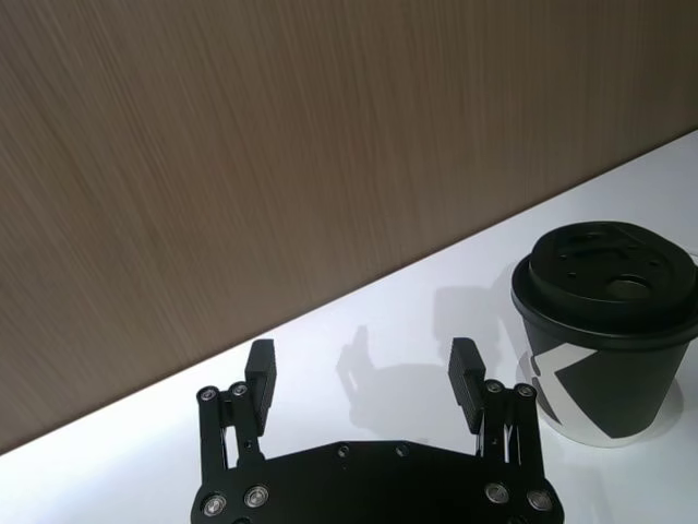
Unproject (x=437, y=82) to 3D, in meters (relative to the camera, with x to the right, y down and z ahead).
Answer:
(0.083, -0.168, 0.394)

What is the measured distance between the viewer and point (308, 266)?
0.406 meters

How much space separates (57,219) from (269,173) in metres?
0.156

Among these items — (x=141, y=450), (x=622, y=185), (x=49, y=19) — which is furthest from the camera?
(x=622, y=185)

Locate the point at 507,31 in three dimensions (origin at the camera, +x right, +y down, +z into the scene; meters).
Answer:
(0.153, -0.223, 0.408)

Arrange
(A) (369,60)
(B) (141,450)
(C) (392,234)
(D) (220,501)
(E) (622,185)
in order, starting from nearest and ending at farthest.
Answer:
(D) (220,501) < (B) (141,450) < (A) (369,60) < (C) (392,234) < (E) (622,185)

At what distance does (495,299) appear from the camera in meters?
0.379

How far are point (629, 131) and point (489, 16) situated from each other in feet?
0.948

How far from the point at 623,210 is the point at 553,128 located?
118 mm

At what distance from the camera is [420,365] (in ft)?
1.087

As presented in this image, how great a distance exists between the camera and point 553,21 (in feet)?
1.405

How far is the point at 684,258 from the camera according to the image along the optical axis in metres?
0.200

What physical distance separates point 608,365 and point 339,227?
25.7 cm

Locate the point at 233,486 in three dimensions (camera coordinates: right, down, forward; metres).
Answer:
(-0.031, 0.060, 0.115)

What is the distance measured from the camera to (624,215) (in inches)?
17.59

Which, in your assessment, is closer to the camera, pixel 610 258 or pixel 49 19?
pixel 610 258

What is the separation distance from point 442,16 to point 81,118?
11.78 inches

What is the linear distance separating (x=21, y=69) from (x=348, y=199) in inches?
9.83

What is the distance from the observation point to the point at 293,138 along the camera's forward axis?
1.155ft

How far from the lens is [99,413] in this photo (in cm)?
35.4

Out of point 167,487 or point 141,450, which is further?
point 141,450

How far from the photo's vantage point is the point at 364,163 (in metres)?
0.391

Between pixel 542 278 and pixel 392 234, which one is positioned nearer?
pixel 542 278
